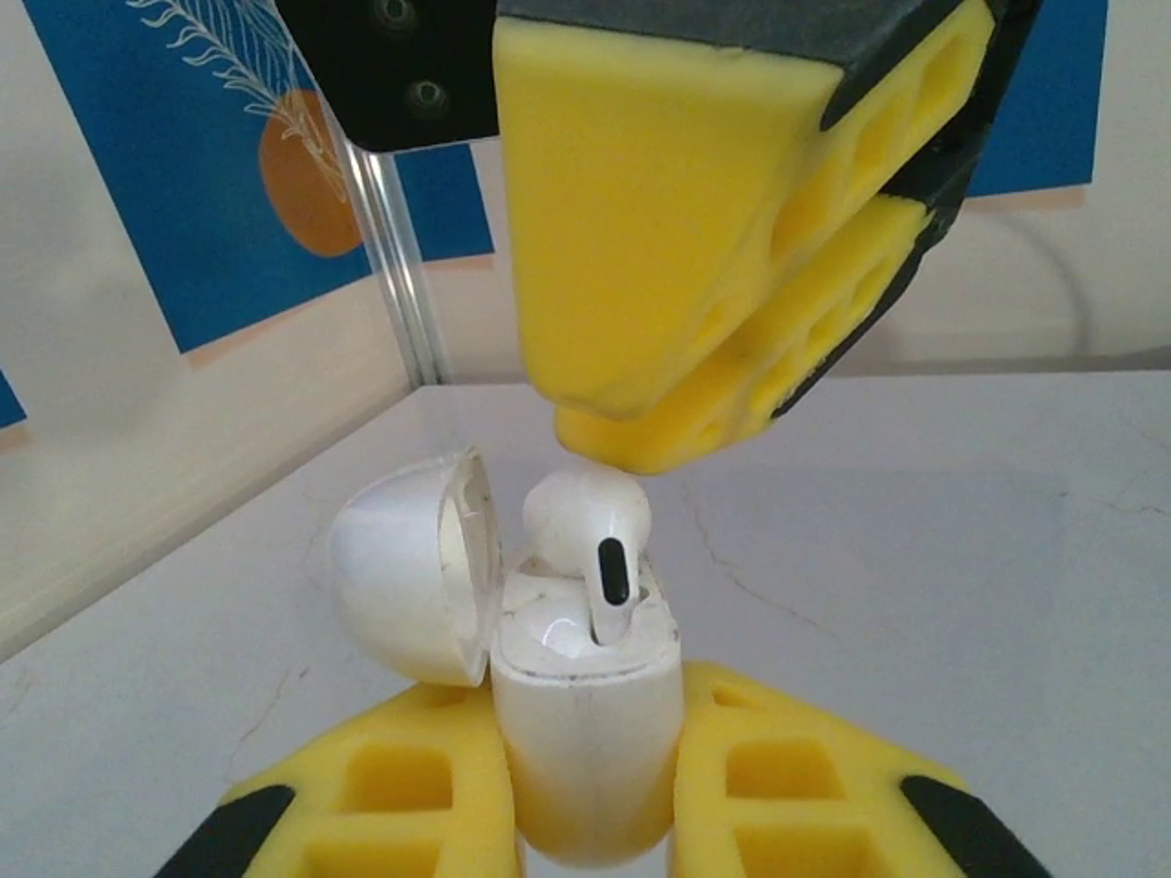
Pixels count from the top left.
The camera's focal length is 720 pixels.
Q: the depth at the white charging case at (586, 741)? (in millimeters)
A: Estimated at 67 millimeters.
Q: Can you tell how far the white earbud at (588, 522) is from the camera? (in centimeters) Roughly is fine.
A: Looks like 8 centimeters.
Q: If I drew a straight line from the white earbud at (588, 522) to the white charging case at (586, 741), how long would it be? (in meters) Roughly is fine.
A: Somewhere around 0.02 meters.
